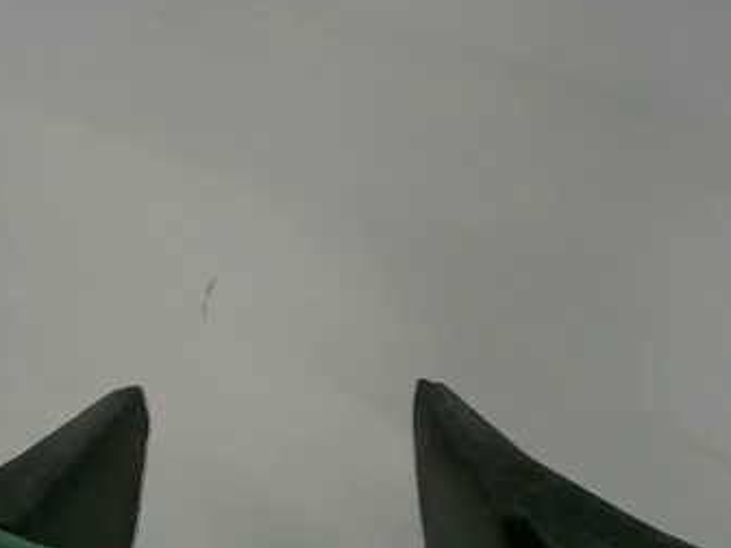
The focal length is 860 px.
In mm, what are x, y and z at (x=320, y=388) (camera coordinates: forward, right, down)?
(253, -13, 34)

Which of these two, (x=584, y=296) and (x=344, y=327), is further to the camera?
(x=344, y=327)

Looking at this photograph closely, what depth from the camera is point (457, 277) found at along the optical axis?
0.796 feet

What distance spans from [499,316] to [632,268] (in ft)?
0.118

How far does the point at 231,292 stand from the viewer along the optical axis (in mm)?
275

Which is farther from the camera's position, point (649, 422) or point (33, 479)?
point (649, 422)

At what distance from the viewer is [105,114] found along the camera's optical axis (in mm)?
319

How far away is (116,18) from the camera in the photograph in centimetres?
32.8

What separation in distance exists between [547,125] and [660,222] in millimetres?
42

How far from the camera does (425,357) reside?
24.1 cm

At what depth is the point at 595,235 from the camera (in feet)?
0.749

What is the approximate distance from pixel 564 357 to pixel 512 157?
58mm

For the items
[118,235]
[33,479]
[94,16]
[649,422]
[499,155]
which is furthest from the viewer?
[94,16]

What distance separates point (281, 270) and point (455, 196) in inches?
2.34

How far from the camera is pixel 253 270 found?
27.3cm

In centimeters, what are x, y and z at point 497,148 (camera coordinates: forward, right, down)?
(24.6, 3.7, -3.5)

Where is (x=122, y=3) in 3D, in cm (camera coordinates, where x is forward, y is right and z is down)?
(32.8, -9.3, -10.4)

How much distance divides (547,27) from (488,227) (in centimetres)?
5.9

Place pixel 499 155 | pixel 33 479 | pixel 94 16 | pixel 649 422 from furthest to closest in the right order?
pixel 94 16, pixel 499 155, pixel 649 422, pixel 33 479

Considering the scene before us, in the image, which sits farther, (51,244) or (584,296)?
(51,244)

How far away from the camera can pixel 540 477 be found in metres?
0.102

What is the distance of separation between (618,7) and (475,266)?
3.16 inches

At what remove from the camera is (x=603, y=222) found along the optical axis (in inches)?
8.98
